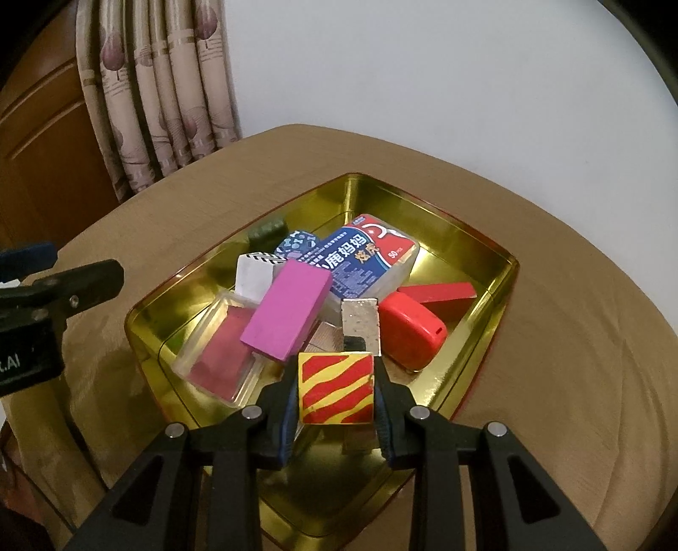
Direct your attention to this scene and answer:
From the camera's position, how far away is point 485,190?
347 millimetres

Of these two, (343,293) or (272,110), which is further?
(272,110)

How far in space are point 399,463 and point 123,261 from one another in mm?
338

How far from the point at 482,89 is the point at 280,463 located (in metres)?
0.510

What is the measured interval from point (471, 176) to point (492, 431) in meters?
0.442

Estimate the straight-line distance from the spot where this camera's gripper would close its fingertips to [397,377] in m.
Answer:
0.054

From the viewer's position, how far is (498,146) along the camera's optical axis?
0.334 metres

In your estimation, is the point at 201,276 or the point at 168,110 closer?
the point at 201,276

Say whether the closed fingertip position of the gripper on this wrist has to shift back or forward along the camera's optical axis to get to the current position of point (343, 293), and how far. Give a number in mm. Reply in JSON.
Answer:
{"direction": "forward", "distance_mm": 33}

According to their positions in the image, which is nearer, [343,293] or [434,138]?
[343,293]

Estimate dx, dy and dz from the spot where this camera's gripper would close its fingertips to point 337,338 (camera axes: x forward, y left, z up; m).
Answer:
(0.029, 0.001, 0.007)

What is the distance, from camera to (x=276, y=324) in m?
0.138

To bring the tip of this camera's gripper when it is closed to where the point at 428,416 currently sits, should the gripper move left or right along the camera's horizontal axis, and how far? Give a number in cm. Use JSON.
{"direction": "right", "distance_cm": 2.8}

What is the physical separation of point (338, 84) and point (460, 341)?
56.1 centimetres

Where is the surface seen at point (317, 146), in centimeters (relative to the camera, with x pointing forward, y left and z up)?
(43.1, 3.7, 26.7)

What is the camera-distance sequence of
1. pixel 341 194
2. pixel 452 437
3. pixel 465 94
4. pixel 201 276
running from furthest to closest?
pixel 465 94 → pixel 341 194 → pixel 201 276 → pixel 452 437

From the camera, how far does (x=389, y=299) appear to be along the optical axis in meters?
0.147

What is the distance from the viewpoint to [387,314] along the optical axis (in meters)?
0.144

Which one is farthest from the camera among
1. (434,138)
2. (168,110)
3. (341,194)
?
(168,110)

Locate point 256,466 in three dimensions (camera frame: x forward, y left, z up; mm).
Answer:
(61, 24, -52)

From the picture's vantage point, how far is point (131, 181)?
22.31 inches

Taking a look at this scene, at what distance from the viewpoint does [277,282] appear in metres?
0.152

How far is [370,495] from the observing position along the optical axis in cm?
11.4

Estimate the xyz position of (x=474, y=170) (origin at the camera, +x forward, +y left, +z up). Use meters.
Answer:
(0.395, -0.255, 0.222)

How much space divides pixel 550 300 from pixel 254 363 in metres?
0.288

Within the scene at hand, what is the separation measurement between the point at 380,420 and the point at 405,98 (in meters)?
0.519

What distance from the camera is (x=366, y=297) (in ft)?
0.533
